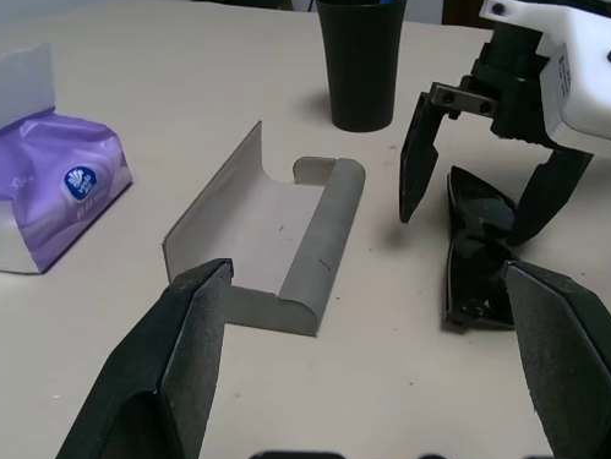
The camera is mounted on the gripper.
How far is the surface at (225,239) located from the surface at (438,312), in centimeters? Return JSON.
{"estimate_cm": 14.1}

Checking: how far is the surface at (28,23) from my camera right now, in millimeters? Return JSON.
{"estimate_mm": 951}

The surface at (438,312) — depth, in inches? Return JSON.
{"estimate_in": 10.2}

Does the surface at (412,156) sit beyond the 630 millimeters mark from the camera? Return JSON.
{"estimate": false}

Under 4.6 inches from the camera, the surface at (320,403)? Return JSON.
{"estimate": false}

